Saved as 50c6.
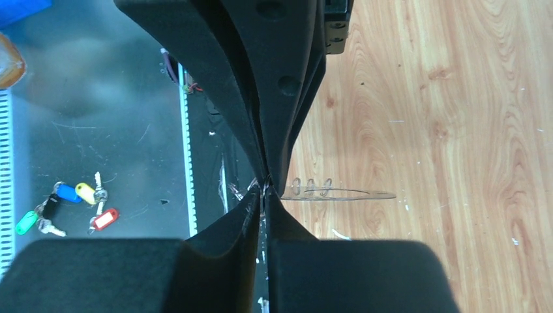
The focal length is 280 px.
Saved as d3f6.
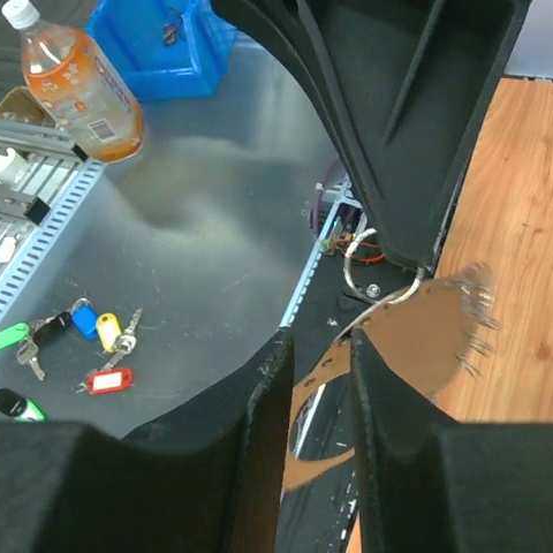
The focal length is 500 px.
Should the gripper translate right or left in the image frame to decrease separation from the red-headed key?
Left.

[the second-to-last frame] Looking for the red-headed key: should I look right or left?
Left.

